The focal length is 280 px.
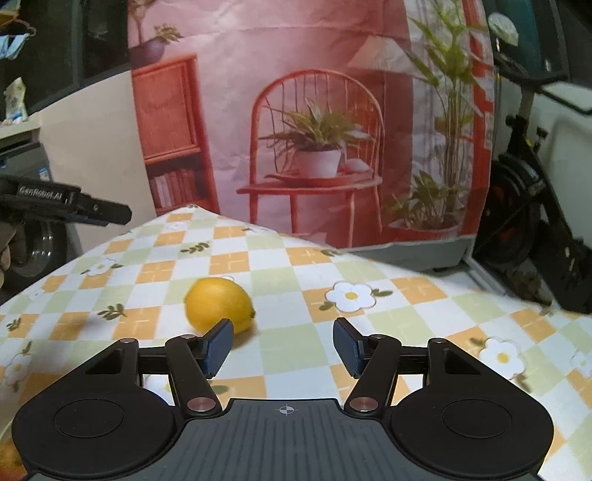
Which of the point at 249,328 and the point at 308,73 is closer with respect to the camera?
the point at 249,328

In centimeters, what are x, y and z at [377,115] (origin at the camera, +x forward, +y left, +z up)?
(73.3, -29.0, 44.2)

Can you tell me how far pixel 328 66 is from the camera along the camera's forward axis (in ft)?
2.118

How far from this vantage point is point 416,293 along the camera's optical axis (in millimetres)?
292

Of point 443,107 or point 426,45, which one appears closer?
point 426,45

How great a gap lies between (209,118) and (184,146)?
4.22 inches

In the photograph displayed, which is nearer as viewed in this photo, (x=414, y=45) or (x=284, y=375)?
(x=284, y=375)

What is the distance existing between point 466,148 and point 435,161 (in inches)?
6.06

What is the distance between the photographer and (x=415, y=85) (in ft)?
2.238

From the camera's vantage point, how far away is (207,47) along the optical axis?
1.905ft

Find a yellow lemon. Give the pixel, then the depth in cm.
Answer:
(218, 305), 23.4 cm

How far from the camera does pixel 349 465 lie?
0.123 feet

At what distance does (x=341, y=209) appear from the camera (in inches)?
34.59

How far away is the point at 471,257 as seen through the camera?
1045 mm

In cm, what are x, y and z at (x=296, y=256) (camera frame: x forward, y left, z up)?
(38.7, -1.8, 0.3)

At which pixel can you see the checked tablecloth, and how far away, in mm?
[370, 322], 262 mm

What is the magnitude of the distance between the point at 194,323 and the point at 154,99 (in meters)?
0.711

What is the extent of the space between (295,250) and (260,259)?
0.175ft

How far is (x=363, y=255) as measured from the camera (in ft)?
3.206
